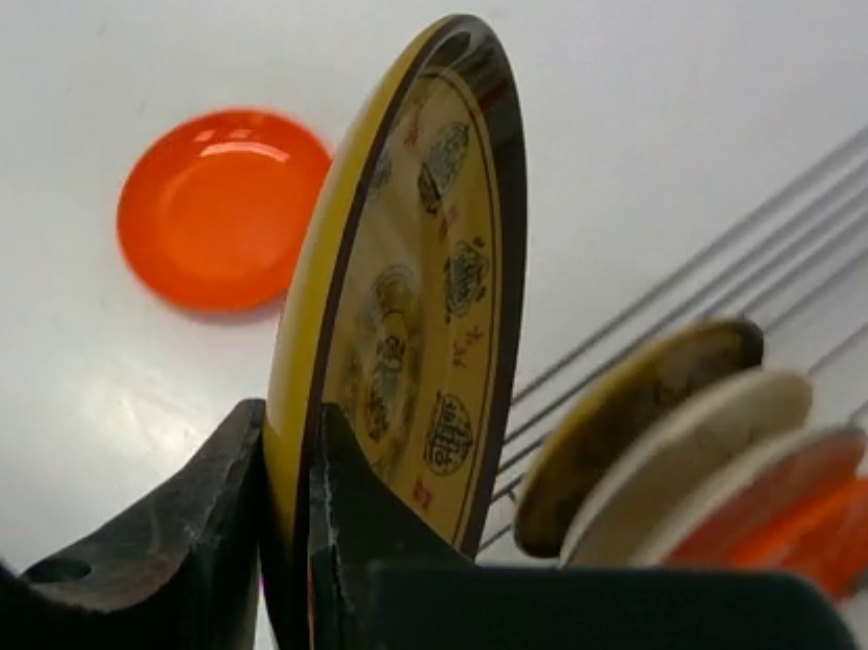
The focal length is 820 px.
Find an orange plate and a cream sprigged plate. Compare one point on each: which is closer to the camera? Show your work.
Orange plate: at (220, 195), depth ~ 54.8 cm
Cream sprigged plate: at (754, 406), depth ~ 32.1 cm
Comparison: 32.1 < 54.8
Closer to the camera: cream sprigged plate
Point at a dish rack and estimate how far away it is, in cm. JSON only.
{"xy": [852, 264], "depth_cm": 46.7}
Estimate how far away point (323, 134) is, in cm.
55.9
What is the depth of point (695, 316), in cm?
47.1
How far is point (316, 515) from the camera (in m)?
0.091
